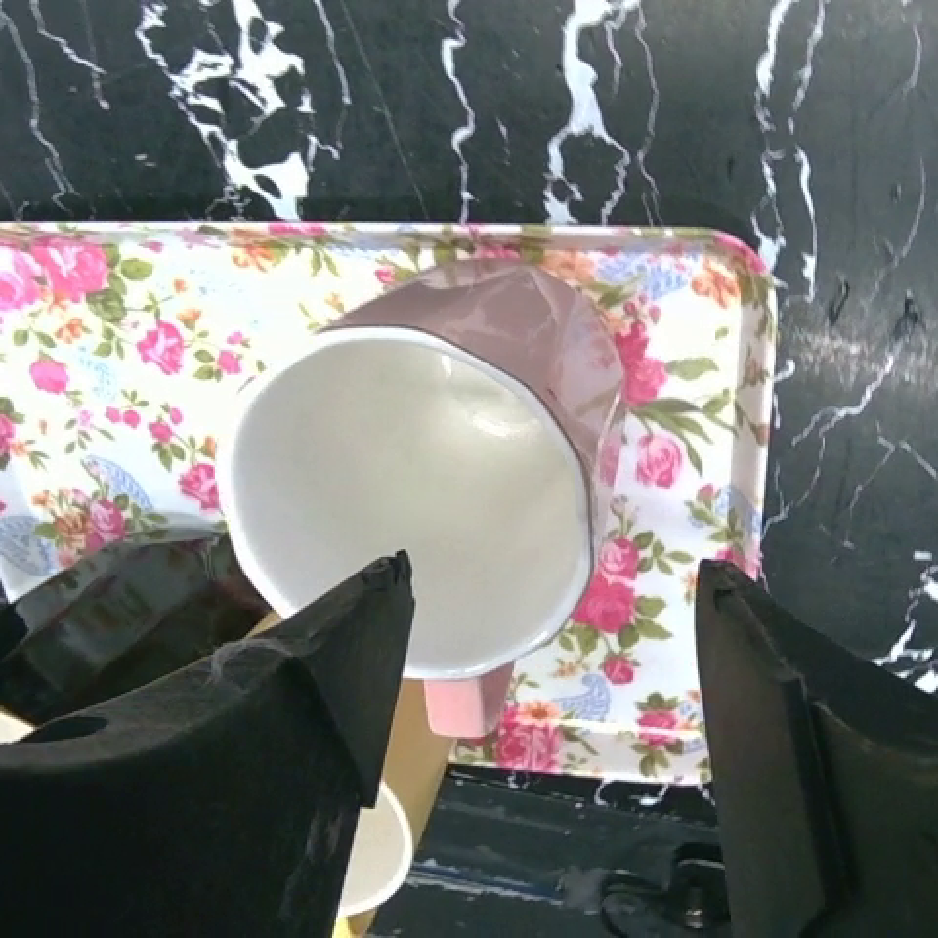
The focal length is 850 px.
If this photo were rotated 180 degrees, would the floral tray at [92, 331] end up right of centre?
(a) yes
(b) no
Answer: a
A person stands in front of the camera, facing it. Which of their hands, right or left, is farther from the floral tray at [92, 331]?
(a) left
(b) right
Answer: a
